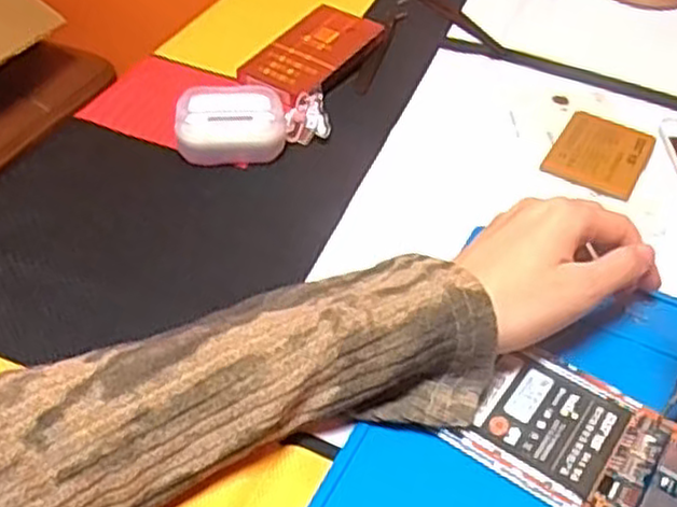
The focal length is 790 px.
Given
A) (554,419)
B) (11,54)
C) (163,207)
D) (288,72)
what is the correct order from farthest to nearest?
1. (11,54)
2. (288,72)
3. (163,207)
4. (554,419)

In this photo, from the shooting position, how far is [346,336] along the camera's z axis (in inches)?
12.70

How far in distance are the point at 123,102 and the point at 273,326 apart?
0.25 m

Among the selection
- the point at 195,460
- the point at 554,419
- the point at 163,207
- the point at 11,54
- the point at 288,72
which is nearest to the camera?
the point at 195,460

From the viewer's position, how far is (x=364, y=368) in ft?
1.08

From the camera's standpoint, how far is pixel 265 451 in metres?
0.34

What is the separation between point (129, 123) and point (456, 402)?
0.28 metres

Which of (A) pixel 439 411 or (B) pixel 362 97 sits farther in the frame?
(B) pixel 362 97

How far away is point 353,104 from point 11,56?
0.63 meters

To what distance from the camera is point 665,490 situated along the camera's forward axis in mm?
325

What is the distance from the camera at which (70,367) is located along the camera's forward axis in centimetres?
30.6

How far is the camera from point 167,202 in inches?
18.29

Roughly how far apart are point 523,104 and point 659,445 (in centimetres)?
26.7

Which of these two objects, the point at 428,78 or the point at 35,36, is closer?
the point at 428,78

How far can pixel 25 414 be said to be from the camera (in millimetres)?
287

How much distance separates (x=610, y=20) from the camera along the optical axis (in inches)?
25.44

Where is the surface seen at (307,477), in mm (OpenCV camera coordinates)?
(-13, 94, 329)

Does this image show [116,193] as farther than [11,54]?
No

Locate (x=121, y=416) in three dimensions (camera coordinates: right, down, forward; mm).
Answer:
(-81, 61, 294)

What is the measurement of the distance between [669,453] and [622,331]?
77 millimetres

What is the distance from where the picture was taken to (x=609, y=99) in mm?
541

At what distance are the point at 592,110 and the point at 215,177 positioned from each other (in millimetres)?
258

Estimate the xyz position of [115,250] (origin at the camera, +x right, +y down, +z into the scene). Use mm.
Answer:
(-122, -2, 435)
